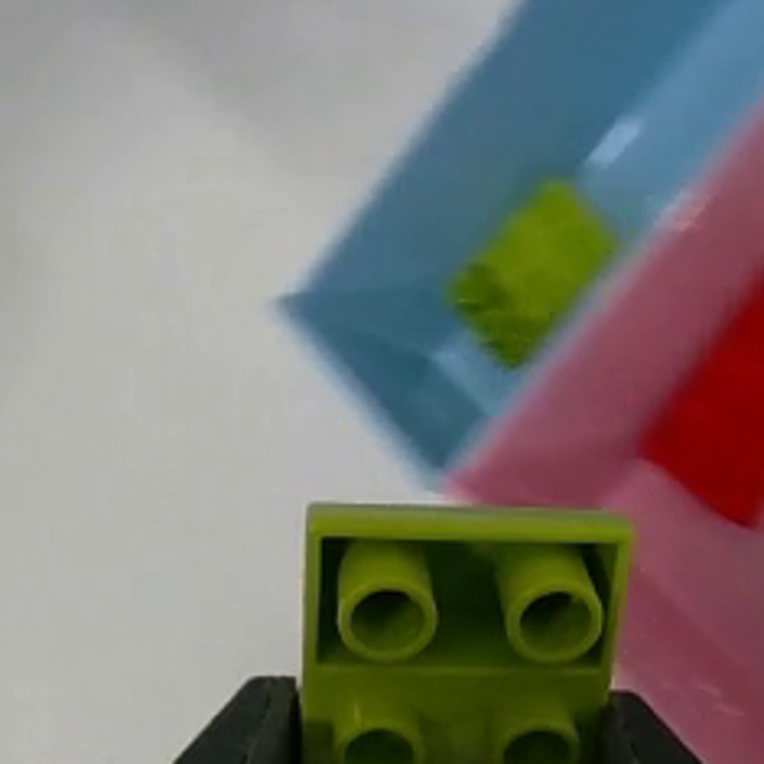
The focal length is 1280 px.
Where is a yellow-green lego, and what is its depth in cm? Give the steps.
Pixel: (463, 625)
Endpoints: (302, 705), (601, 713)
Size in pixels = sqrt((601 - 302)**2 + (713 - 705)**2) = 299 px
Actual size ~ 3.1 cm
Distance = focal length * actual size / size in pixels = 1280 * 3.1 / 299 = 13.3 cm
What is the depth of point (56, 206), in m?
0.504
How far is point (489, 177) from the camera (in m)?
0.351
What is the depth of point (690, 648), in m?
0.341
